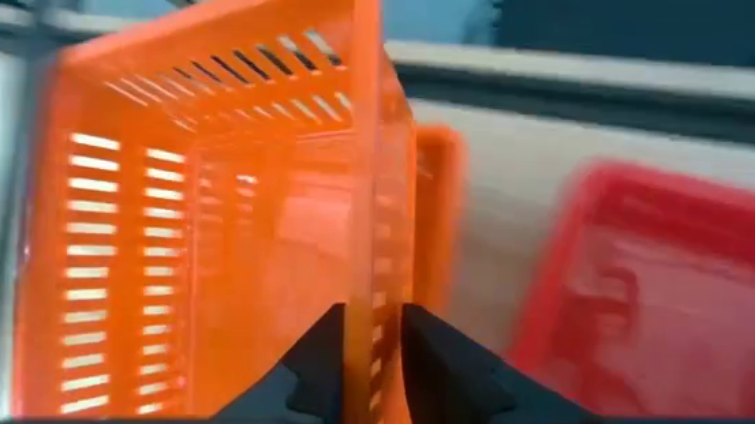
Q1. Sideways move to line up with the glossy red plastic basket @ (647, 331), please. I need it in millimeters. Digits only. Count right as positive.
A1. +123

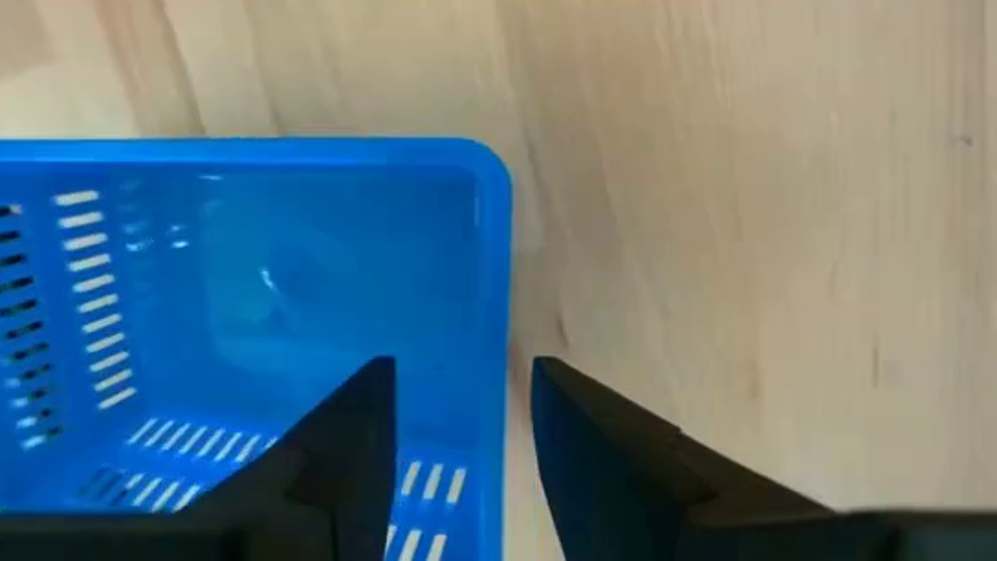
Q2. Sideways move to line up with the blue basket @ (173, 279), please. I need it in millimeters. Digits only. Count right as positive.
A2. -89

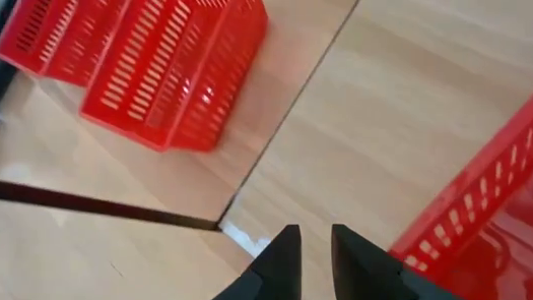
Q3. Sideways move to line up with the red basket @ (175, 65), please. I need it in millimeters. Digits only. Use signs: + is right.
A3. -116

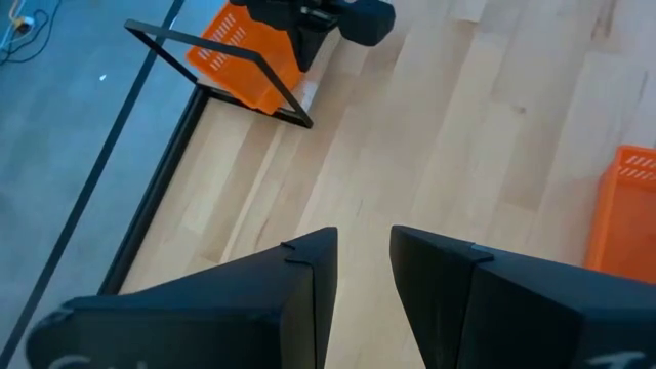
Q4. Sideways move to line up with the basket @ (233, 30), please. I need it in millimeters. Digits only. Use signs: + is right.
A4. -141

